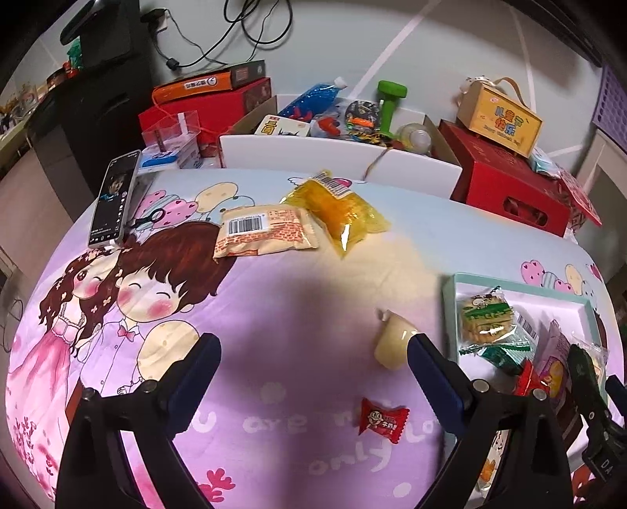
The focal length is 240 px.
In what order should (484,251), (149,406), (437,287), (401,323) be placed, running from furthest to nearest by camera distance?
1. (484,251)
2. (437,287)
3. (401,323)
4. (149,406)

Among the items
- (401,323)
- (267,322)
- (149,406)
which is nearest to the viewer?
(149,406)

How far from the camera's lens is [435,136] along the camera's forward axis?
432mm

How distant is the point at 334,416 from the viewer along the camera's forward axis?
0.510 feet

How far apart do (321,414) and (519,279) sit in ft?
0.96

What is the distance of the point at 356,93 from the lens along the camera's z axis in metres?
0.50

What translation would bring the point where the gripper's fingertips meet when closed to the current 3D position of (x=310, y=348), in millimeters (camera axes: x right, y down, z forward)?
(-1, 29, 58)

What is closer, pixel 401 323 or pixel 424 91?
pixel 401 323

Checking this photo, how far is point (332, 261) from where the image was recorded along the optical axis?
0.786ft

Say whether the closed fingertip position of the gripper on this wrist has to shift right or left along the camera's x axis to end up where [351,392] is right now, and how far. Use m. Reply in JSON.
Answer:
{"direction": "right", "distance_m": 0.030}

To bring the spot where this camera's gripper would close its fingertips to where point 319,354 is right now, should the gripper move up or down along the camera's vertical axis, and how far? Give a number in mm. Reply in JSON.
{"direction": "down", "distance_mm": 34}

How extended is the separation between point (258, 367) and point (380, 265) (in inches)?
6.00

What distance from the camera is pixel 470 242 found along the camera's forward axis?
0.27 metres

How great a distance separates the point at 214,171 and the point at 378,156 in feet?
0.85

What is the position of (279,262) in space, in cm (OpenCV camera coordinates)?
(-3.2, -0.7, 23.8)

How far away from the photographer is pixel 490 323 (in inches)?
6.14

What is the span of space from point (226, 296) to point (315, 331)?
0.09m

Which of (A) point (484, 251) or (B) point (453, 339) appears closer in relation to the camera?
(B) point (453, 339)

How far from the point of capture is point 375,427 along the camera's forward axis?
0.454 ft

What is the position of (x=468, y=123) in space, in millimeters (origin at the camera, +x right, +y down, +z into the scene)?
(368, -345, 403)

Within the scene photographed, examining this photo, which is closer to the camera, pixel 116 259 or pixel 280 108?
pixel 116 259

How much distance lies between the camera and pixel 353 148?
0.33 meters

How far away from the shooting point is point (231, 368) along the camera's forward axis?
0.17 metres

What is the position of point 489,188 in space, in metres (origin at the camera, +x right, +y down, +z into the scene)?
(0.328, -0.149, 0.340)

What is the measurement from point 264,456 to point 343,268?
7.21 inches

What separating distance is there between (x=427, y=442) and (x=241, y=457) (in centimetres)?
14.3

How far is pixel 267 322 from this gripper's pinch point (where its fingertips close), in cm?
8.0
